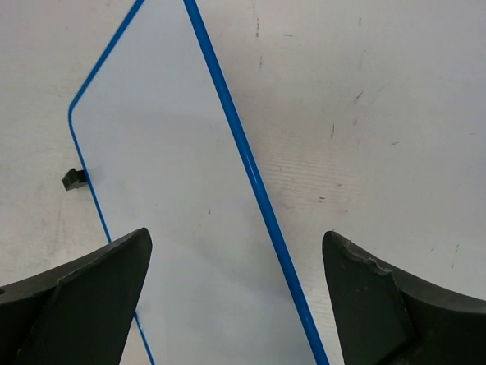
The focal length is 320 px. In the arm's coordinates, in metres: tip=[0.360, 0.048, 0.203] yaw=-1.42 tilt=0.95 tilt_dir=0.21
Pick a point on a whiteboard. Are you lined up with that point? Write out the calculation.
Whiteboard: pixel (160, 148)
Where the gripper would land if lowered straight down: (245, 234)
Error right in the picture ≈ -0.065 m
Error up in the picture ≈ 0.060 m
Picture right, in the arm's axes = (cos(yaw), sin(yaw)) = (cos(-1.42), sin(-1.42)) = (0.150, -0.989)
Picture up, in the arm's axes = (-sin(yaw), cos(yaw)) = (0.989, 0.150)
Move = error right · picture right + error up · picture up = -0.065 · (0.150, -0.989) + 0.060 · (0.989, 0.150) = (0.050, 0.073) m
Goal = tip + move = (0.360, 0.048) + (0.050, 0.073) = (0.410, 0.121) m
Length of the move = √(0.050² + 0.073²) = 0.088 m
Lined up (within 0.02 m)? 0.088 ≥ 0.02, so no
